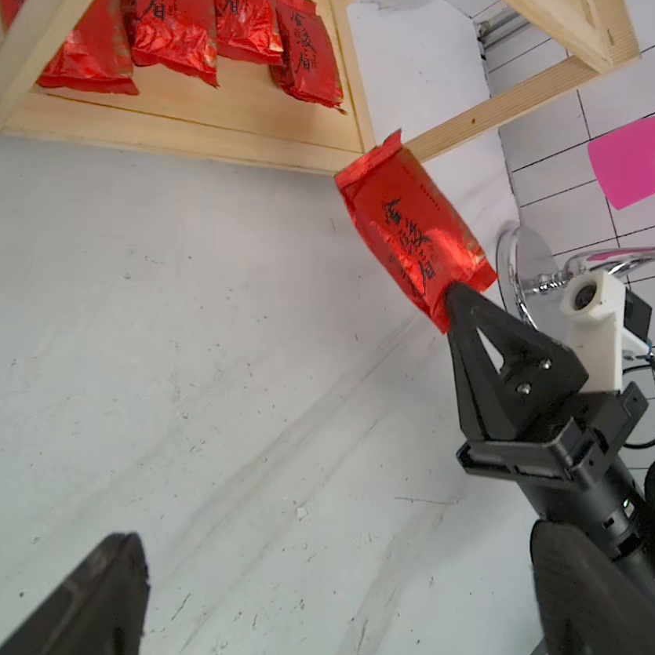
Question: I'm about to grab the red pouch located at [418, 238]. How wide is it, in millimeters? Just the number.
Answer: 52

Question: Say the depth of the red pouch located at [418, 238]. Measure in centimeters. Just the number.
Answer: 29

